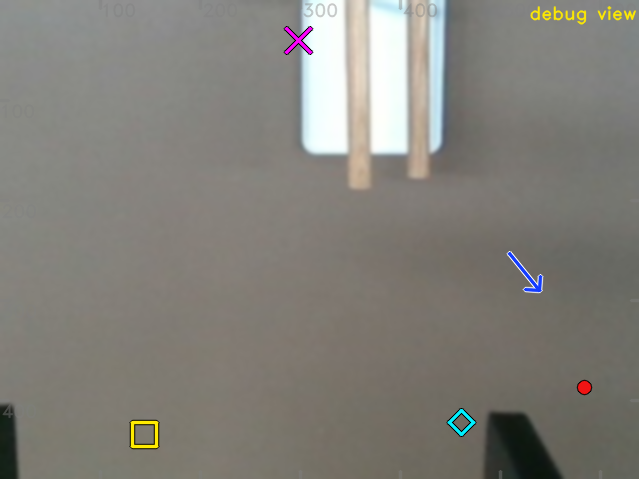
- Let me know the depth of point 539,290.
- The z-distance from the camera to point 539,290 is 64.9 centimeters.
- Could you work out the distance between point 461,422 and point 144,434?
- The estimated distance from point 144,434 to point 461,422 is 26.6 centimeters.
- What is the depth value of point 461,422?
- The z-distance from the camera to point 461,422 is 68.1 centimeters.
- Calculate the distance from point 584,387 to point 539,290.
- As the crow flies, point 584,387 to point 539,290 is 9.2 centimeters.
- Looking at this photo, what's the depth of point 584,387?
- The z-distance from the camera to point 584,387 is 67.1 centimeters.
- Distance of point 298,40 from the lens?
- The depth of point 298,40 is 59.7 centimeters.
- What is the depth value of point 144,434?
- Looking through the camera, point 144,434 is about 69.0 centimeters away.
